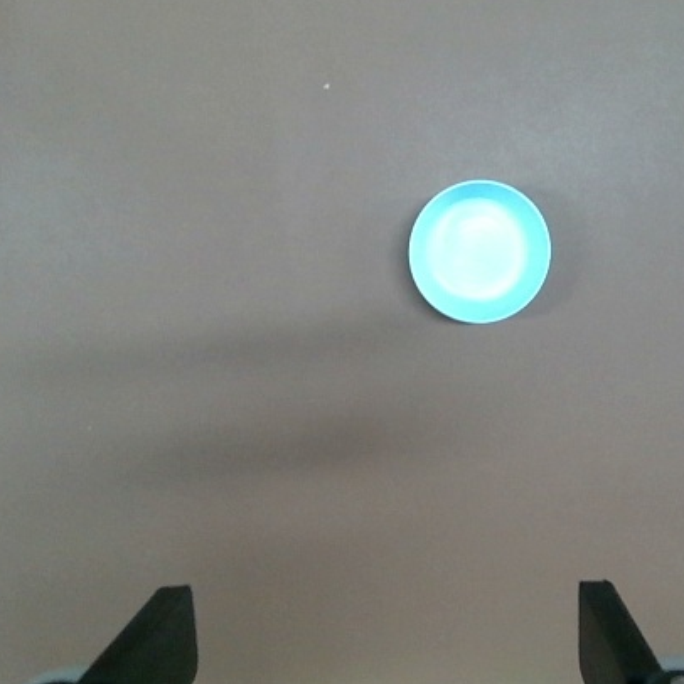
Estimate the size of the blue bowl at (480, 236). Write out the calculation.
True span ~ 12.4 cm
Edge pixels: (480, 181), (480, 322)
Span in the image = 322 - 181 = 141 px
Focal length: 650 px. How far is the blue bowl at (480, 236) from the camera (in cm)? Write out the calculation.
Depth = focal length * true span / span in the image = 650 * 12.4 / 141 = 57.2 cm
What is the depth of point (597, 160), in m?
0.58
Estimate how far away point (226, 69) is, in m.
0.57
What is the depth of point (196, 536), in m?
0.66
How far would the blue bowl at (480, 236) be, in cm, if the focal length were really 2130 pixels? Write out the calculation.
Depth = focal length * true span / span in the image = 2130 * 12.4 / 141 = 187.3 cm
